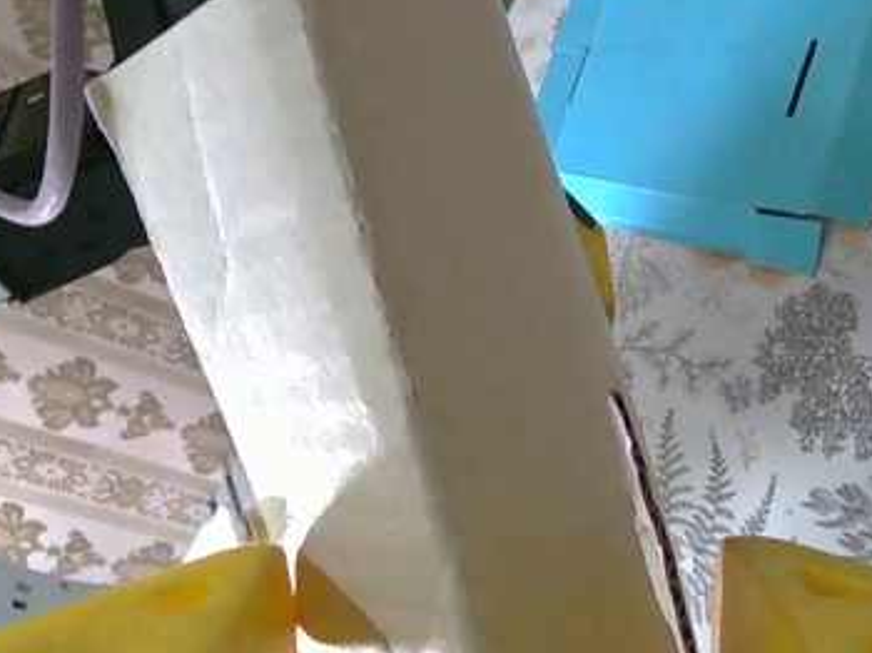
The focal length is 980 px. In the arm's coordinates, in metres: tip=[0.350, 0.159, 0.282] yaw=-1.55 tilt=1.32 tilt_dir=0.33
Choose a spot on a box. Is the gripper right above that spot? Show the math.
Box: at (437, 367)
Going straight down, the gripper lands at: (505, 586)
Gap right in the picture ≈ 0.014 m (measured parallel to the ground, though from here the point appears left of the landing spot)
Gap up in the picture ≈ 0.010 m
Picture right, in the arm's axes = (cos(yaw), sin(yaw)) = (cos(-1.55), sin(-1.55)) = (0.021, -1.000)
Picture up, in the arm's axes = (-sin(yaw), cos(yaw)) = (1.000, 0.021)
Move = gap right × picture right + gap up × picture up = 0.014 × (0.021, -1.000) + 0.010 × (1.000, 0.021) = (0.010, -0.014) m
Target = tip + move = (0.350, 0.159) + (0.010, -0.014) = (0.360, 0.145) m
Length of the move = √(0.010² + (-0.014)²) = 0.017 m
Lined up (within 0.02 m)? 0.017 < 0.02, so yes
